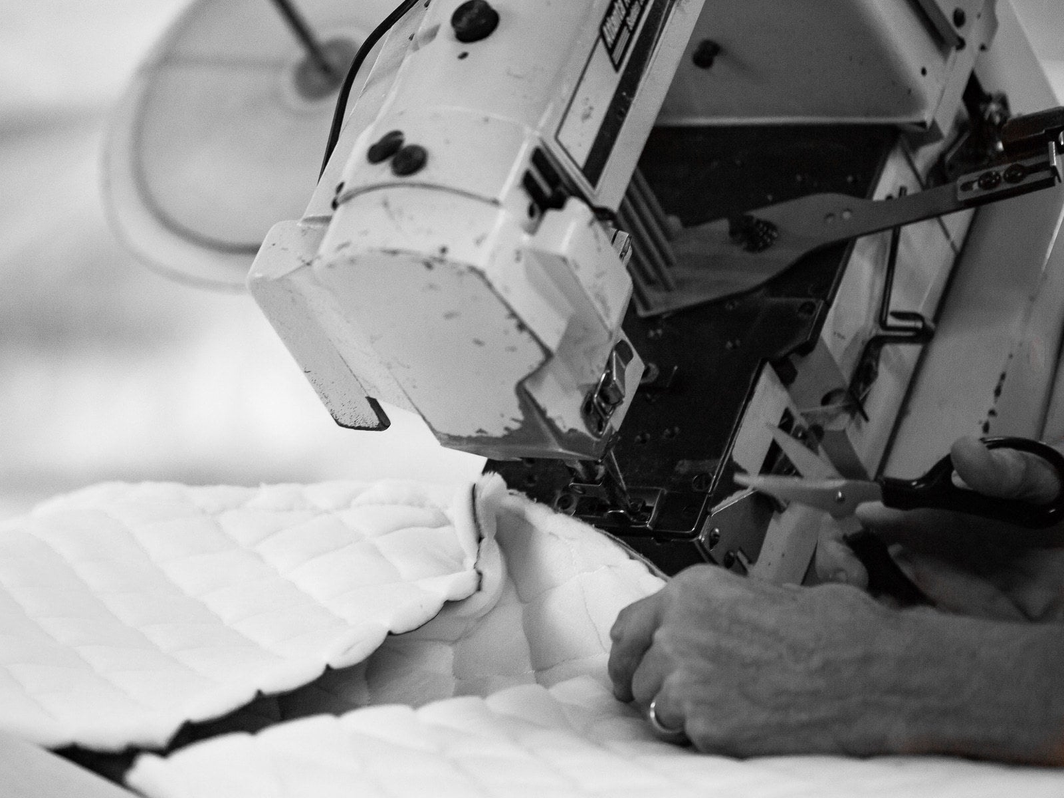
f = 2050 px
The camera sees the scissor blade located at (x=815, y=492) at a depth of 77 cm.
